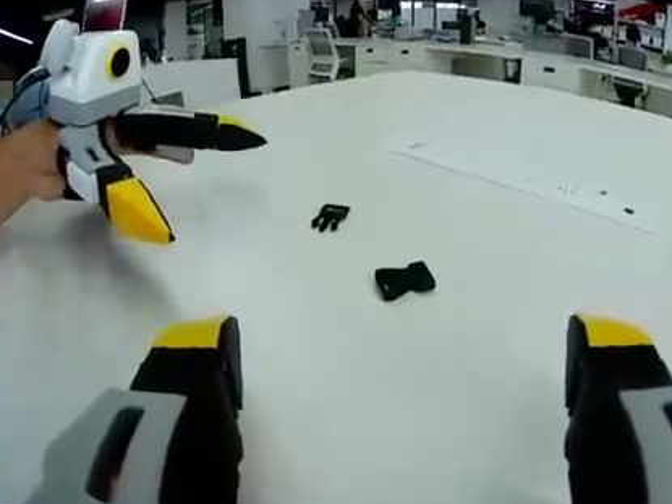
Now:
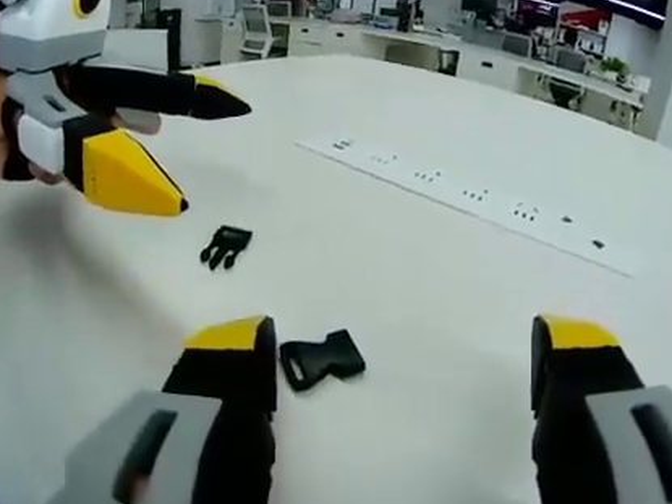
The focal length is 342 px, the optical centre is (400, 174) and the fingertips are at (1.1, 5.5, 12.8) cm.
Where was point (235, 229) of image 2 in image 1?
[337, 206]
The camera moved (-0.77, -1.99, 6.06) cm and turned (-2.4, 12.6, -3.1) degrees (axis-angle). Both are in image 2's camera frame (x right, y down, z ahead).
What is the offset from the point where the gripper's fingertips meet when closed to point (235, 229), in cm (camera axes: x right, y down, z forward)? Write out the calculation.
In image 1: (337, 206)
Lens distortion: too large to triangulate
Estimated depth ≈ 18.0 cm
Right of the camera ≈ -9.6 cm
Down from the camera ≈ 3.2 cm
From the fingertips = (right, down, depth) - fingertips = (-9.6, 3.2, 18.0) - (1.1, 5.5, 12.8) = (-10.7, -2.3, 5.2) cm
Between the fingers? no
